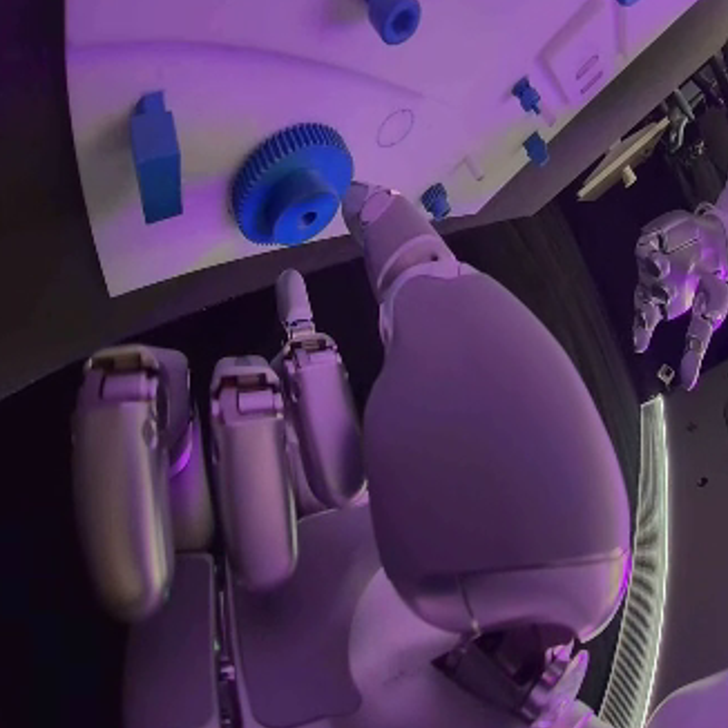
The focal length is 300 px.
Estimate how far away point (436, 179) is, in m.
0.230
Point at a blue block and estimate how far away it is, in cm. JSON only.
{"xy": [155, 157], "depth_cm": 5.9}
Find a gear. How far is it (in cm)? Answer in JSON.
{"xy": [291, 184], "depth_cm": 11.6}
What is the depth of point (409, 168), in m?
0.191
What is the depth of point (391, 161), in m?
0.174
